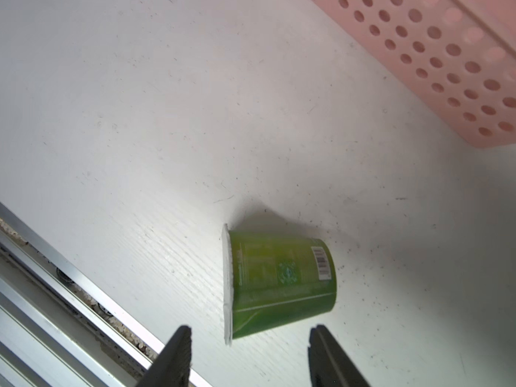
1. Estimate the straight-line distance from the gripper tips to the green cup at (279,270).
Estimated at 2.2 in.
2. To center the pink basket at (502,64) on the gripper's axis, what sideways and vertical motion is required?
Go 5.4 in right and 3.4 in up.
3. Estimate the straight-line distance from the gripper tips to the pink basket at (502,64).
Estimated at 7.3 in.
